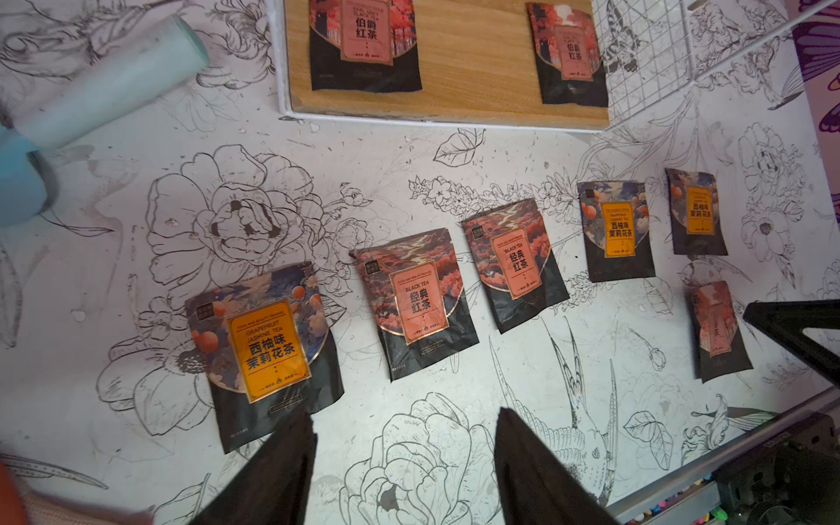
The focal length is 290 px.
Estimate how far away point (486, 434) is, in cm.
22.7
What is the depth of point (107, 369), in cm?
16.6
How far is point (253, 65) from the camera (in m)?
0.205
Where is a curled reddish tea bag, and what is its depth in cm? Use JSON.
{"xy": [509, 241], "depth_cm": 24.7}
